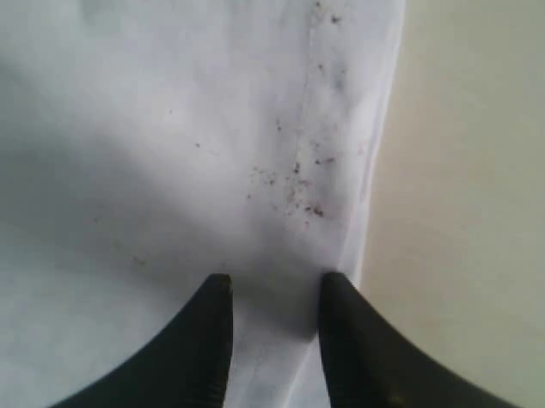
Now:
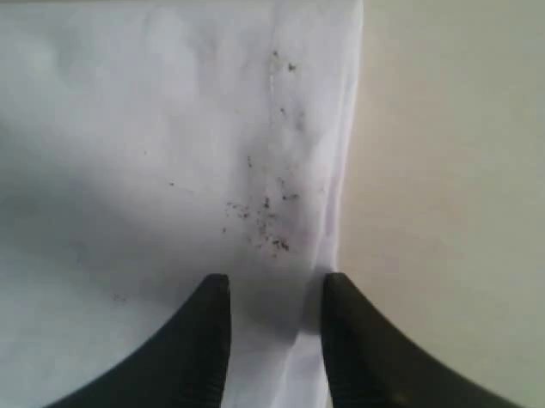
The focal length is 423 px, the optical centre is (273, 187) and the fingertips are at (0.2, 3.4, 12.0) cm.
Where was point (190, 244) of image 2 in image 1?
[212, 210]
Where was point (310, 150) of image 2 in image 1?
[351, 110]
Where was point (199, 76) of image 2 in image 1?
[233, 28]
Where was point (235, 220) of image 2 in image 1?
[260, 186]
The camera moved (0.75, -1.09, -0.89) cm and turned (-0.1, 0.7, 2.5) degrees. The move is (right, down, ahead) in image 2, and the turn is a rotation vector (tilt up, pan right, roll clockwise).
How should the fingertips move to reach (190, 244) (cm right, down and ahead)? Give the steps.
Match in image 1: (212, 210)
Lens distortion: small
Without the rotation = (212, 210) rotated by (0.1, -0.7, -2.5) degrees = (208, 212)
Shift in y = 212 - 244 = -32 px
Pixels from centre = 212 - 187 = 25 px
Depth = (focal length * move down - pixels from centre * move ahead) / shift = (423 * (-1.09) - 25 * (-0.89)) / (-32) = (-461.07 - (-22.25)) / (-32) = -438.82 / (-32) = 13.7 cm
Right of the camera = (x - centre x) * depth / focal length = (190 - 273) * 13.7 / 423 = -2.7 cm
Down from the camera = (y - centre y) * depth / focal length = (244 - 187) * 13.7 / 423 = 1.8 cm
From the fingertips = (right, down, depth) - fingertips = (-2.7, 1.8, 13.7) - (0.2, 3.4, 12.0) = (-2.9, -1.6, 1.7) cm
Between the fingers? no
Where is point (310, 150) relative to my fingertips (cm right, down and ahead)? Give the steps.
Match in image 1: (351, 110)
Lens distortion: small
Without the rotation = (351, 110) rotated by (0.1, -0.7, -2.5) degrees = (342, 106)
Shift in y = 106 - 150 = -44 px
Pixels from centre = 106 - 187 = -81 px
Depth = (focal length * move down - pixels from centre * move ahead) / shift = (423 * (-1.09) - (-81) * (-0.89)) / (-44) = (-461.07 - 72.09) / (-44) = -533.16 / (-44) = 12.1 cm
Right of the camera = (x - centre x) * depth / focal length = (310 - 273) * 12.1 / 423 = 1.1 cm
Down from the camera = (y - centre y) * depth / focal length = (150 - 187) * 12.1 / 423 = -1.1 cm
From the fingertips = (right, down, depth) - fingertips = (1.1, -1.1, 12.1) - (0.2, 3.4, 12.0) = (0.9, -4.5, 0.1) cm
Between the fingers? no
